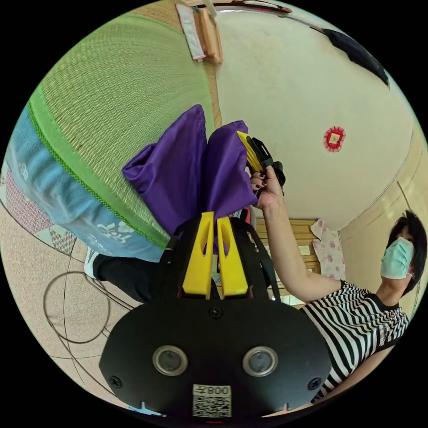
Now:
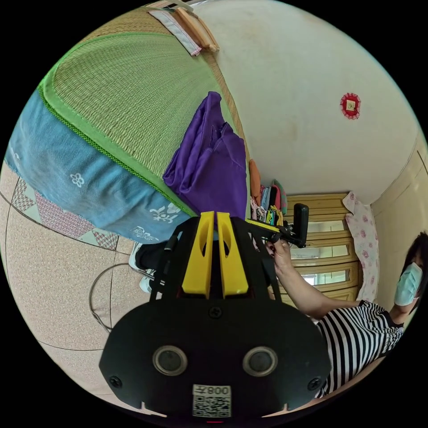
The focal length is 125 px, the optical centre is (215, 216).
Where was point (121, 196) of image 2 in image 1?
[63, 202]
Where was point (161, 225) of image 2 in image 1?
[113, 243]
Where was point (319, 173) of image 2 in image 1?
[291, 199]
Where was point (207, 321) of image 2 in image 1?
on the gripper
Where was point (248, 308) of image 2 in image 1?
on the gripper
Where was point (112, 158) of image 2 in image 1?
[52, 152]
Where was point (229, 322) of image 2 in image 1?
on the gripper
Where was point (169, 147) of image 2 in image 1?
[132, 148]
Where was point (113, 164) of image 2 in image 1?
[54, 161]
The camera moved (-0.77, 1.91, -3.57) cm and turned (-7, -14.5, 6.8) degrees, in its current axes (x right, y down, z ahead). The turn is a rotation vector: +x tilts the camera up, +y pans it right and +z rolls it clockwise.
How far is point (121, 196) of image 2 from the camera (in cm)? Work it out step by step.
In image 1: (63, 202)
Lens distortion: too large to triangulate
Depth ≈ 13.1 cm
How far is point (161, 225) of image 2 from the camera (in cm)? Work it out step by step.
In image 1: (113, 243)
Lens distortion: too large to triangulate
Depth ≈ 22.4 cm
